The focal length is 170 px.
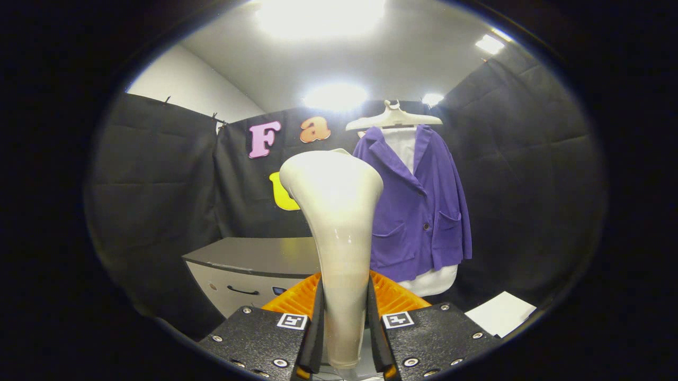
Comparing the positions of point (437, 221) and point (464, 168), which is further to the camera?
point (464, 168)

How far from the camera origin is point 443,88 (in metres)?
2.063

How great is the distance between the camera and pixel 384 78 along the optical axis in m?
2.011

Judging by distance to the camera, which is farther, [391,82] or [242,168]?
[391,82]

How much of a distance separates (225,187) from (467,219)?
1388 millimetres

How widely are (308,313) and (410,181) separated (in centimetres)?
49.9

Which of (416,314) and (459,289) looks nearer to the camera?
(416,314)

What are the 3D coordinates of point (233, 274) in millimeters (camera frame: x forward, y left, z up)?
(339, 286, -228)

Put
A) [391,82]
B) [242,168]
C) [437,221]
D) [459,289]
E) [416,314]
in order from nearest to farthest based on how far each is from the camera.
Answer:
[416,314] < [437,221] < [459,289] < [242,168] < [391,82]

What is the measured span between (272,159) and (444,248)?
118.5cm

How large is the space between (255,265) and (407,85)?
319.3cm

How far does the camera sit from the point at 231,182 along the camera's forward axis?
1.050 metres

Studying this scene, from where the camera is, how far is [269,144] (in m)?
1.145

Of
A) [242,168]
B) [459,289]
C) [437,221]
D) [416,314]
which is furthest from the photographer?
[242,168]

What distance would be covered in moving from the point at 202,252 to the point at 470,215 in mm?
1342

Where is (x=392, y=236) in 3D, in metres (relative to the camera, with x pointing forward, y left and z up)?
(0.515, -0.150, -0.141)

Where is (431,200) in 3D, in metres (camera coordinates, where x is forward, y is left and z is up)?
(0.503, -0.277, -0.012)

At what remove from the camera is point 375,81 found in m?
2.106

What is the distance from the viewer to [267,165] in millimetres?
1133

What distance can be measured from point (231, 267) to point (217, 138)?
1265 millimetres

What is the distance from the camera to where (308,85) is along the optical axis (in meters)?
2.148

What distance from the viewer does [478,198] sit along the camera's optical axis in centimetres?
80.1

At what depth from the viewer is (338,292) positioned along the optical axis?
0.106 metres
